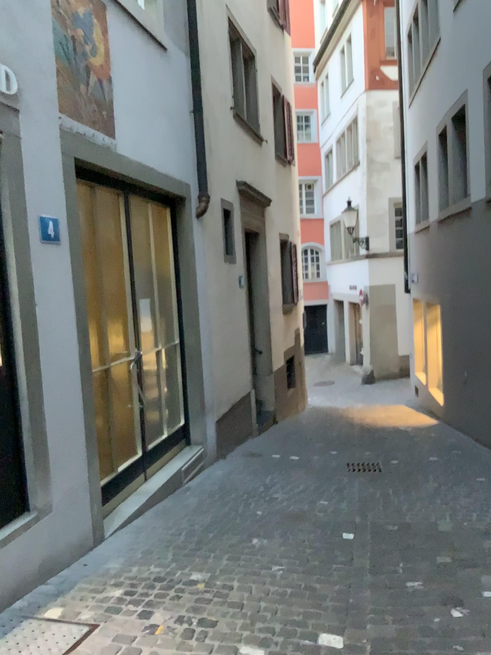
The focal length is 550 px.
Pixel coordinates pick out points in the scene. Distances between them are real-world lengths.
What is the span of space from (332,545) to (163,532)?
1.16m

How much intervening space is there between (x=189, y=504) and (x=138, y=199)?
2.60 metres

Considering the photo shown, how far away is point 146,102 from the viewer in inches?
183

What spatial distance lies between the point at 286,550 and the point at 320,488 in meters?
1.39

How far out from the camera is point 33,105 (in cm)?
317

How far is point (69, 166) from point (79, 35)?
93cm

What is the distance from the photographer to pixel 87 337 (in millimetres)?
3887

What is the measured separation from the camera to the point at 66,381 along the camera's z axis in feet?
11.0

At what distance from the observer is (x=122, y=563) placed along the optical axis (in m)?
3.33

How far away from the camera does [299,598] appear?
289cm

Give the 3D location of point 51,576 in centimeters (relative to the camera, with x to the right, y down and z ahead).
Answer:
(-111, 146, 315)

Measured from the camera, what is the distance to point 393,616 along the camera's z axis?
2.70 meters

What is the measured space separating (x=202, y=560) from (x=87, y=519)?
790mm

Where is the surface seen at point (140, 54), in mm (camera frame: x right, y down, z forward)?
(-866, -2225, 4594)

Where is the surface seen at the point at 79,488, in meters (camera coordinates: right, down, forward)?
(-1.04, 1.06, 3.46)

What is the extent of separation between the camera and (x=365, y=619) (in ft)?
8.81

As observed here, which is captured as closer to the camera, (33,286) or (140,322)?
(33,286)

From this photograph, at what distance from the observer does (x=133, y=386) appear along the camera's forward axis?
4.62 m

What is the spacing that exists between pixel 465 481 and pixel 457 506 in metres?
0.69
